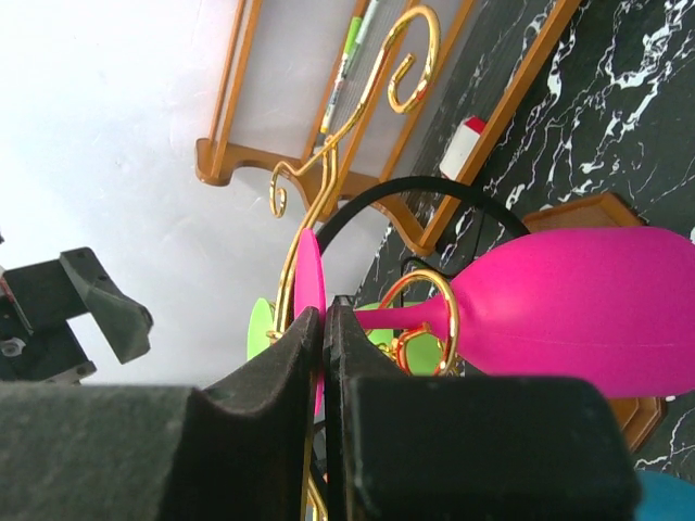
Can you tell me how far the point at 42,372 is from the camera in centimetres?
29.8

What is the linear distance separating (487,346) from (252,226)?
555 mm

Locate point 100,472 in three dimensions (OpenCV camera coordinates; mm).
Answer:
(-17, 15, 30)

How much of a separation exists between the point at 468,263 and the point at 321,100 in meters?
0.296

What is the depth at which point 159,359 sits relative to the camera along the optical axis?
2.628 feet

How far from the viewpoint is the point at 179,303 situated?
734 millimetres

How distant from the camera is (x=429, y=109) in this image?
61.4 centimetres

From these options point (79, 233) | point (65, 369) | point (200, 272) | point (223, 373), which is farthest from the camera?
point (223, 373)

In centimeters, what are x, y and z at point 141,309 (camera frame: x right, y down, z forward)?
(-13.7, 3.0, 28.2)

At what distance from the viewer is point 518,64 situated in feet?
1.567

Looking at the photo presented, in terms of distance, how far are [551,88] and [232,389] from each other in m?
0.476

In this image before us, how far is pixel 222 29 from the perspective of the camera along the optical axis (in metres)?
0.501

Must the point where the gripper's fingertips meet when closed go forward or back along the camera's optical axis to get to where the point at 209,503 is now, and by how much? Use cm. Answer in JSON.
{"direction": "back", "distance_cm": 10.7}

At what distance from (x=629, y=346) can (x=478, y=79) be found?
1.507ft

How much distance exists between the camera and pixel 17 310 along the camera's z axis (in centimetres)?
30.1

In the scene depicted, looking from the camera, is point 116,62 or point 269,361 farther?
point 116,62

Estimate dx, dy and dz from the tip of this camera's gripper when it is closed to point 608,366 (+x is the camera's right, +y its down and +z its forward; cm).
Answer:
(10.9, 2.3, 1.5)

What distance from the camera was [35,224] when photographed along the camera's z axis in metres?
0.575

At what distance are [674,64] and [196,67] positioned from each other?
488 mm

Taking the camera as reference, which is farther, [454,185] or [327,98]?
[327,98]

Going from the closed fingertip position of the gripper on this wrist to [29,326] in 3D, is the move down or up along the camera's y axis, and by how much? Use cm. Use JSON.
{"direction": "down", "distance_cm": 2.7}

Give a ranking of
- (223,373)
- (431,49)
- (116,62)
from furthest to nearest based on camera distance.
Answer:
(223,373) > (116,62) > (431,49)

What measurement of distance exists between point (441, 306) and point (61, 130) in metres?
0.545

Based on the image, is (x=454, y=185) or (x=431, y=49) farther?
(x=454, y=185)

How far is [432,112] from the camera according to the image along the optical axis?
613 millimetres

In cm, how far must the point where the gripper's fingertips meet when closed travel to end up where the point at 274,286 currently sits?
64.0

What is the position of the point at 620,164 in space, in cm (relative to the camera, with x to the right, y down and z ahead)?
(23.7, -8.7, 36.8)
